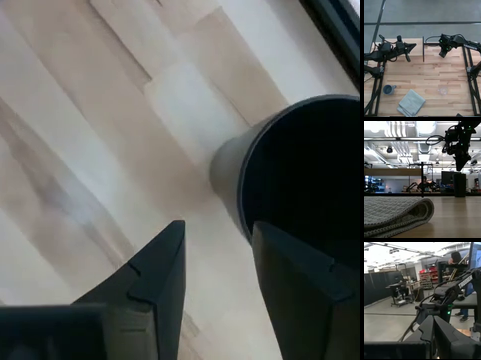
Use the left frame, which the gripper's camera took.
the black cup at (329, 190) forward distance from tips along the gripper's pointing direction: 0.085 m.
the black cup at (329, 190) L/R of the gripper: Right.
